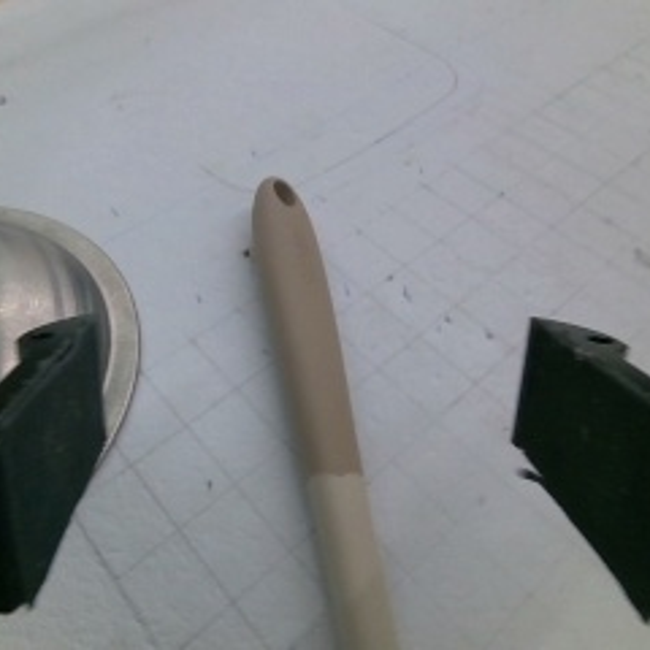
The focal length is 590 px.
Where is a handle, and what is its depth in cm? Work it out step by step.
Pixel: (315, 407)
Endpoints: (292, 421), (351, 409)
Size in the image = sqrt((351 - 292)^2 + (421 - 409)^2) = 60 px
True size ≈ 1.8 cm
Distance = focal length * true size / size in the image = 590 * 1.8 / 60 = 17.7 cm
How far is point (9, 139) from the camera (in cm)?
26.2
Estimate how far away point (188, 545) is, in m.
0.155
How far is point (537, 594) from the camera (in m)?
0.148
